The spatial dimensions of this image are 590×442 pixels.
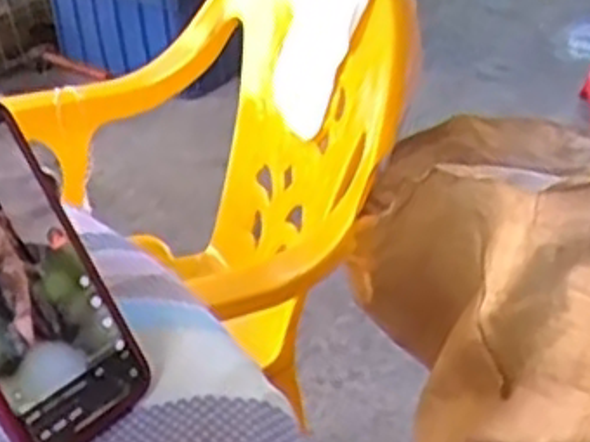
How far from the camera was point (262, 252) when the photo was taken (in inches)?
42.86

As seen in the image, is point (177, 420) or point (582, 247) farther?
point (582, 247)

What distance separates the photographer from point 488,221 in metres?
0.935

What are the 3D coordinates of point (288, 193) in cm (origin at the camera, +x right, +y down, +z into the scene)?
(-0.6, -2.9, 102.0)

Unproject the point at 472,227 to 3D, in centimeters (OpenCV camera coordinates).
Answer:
(17.0, 0.7, 95.7)

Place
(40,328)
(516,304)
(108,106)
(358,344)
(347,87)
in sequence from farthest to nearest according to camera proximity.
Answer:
(358,344), (108,106), (516,304), (347,87), (40,328)

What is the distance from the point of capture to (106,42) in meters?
1.920

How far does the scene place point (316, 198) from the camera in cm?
97.4

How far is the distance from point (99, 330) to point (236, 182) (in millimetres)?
638

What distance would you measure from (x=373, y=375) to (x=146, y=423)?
1059 mm

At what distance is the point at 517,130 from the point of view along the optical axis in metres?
0.972

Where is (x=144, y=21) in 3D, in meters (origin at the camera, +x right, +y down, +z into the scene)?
(-0.280, -0.373, 1.835)

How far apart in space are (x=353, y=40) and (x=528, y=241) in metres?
0.249

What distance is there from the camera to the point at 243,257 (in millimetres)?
1115

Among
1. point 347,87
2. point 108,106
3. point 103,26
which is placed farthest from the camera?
point 103,26

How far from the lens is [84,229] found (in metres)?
0.589

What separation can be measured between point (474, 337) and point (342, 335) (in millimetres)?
512

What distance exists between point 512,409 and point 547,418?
0.049 m

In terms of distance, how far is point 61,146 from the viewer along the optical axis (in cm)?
110.3

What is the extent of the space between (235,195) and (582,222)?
1.266ft

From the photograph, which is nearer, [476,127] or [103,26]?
[476,127]

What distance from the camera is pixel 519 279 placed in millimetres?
953

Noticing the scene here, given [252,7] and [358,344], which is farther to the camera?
[358,344]
